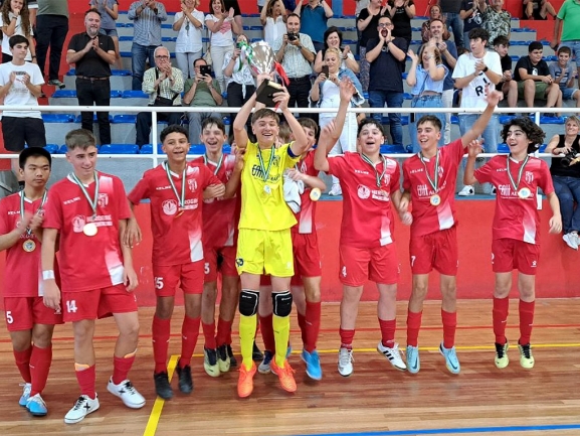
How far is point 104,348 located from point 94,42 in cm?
451

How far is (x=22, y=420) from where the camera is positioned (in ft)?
14.0

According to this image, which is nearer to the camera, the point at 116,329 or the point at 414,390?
the point at 414,390

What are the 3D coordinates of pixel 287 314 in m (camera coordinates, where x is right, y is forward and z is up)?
(-0.02, 4.71, -0.72)

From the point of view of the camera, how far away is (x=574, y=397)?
4.65 meters

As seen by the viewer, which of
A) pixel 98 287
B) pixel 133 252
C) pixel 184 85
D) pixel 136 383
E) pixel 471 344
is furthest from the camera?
pixel 184 85

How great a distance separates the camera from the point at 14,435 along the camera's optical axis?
4.03 meters

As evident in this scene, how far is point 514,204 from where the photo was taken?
5328mm

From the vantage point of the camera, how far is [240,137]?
469cm

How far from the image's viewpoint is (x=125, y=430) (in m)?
4.09

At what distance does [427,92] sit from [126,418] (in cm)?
585

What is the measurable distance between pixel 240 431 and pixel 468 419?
1.52m

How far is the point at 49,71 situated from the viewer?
30.9 ft

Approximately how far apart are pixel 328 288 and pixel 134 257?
236 centimetres

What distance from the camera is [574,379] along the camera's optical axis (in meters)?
5.03

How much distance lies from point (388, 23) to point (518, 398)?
5.81 meters

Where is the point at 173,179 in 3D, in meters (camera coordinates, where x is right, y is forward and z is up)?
(-0.87, 4.72, 0.29)

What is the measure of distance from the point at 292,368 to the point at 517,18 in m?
11.0

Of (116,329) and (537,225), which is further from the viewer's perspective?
(116,329)

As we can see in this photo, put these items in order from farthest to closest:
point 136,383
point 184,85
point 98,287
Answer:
1. point 184,85
2. point 136,383
3. point 98,287

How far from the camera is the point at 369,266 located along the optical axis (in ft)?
16.9

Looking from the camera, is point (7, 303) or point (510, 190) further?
point (510, 190)

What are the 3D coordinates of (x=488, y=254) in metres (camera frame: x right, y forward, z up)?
(2.44, 7.83, -0.45)
